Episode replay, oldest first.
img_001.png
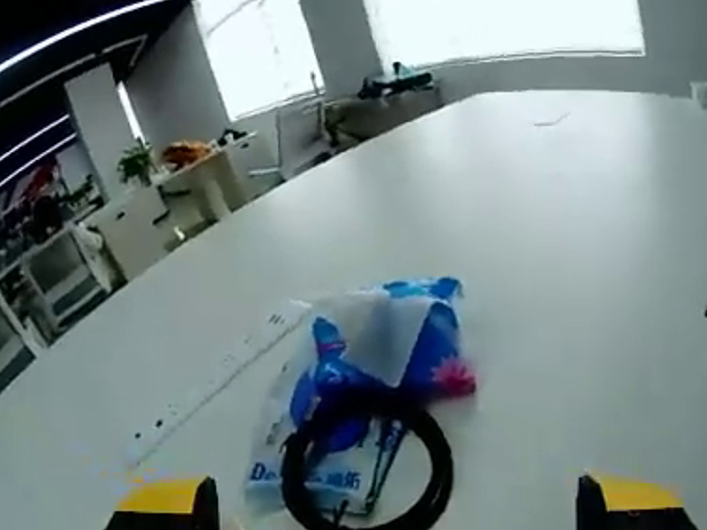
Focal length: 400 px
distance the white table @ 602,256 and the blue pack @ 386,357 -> My estimate is 0.299m.
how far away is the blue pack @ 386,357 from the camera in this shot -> About 0.309m.
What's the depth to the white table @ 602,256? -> Depth: 0.406m.
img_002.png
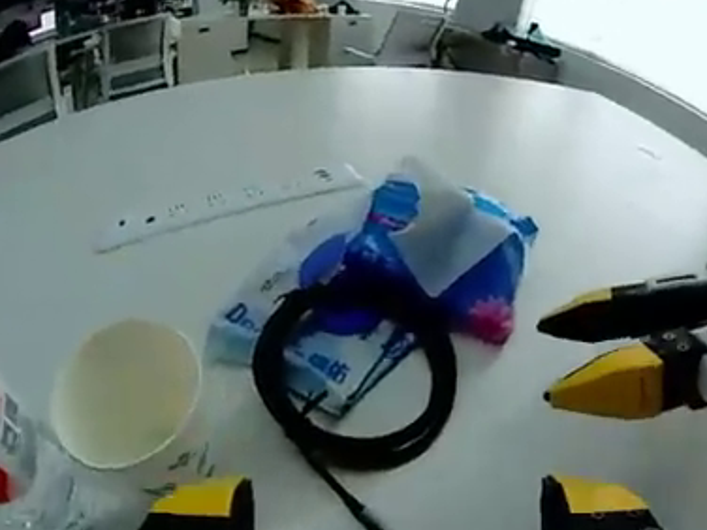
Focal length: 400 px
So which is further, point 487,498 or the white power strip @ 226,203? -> The white power strip @ 226,203 is further.
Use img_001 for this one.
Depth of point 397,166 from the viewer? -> Estimated at 0.961m.
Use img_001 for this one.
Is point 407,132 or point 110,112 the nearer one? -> Point 407,132 is the nearer one.
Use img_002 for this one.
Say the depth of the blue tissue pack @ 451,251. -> Estimated at 0.269m.
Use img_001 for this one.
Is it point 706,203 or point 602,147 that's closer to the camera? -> Point 706,203 is nearer.
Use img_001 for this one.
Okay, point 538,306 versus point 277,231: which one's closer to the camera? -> Point 538,306 is nearer.
